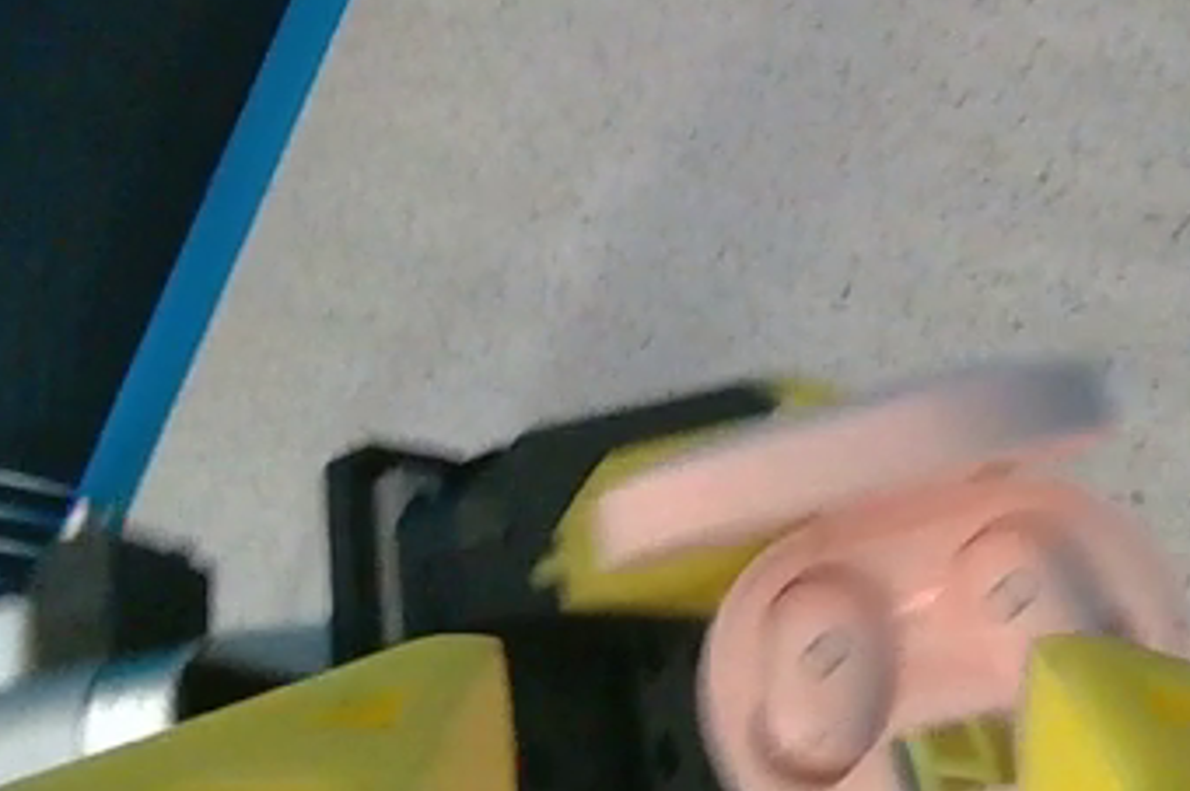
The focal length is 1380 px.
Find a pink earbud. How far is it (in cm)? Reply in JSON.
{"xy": [827, 656], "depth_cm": 16.2}
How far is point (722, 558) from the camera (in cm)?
17.6
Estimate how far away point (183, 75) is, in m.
0.801
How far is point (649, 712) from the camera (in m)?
0.208
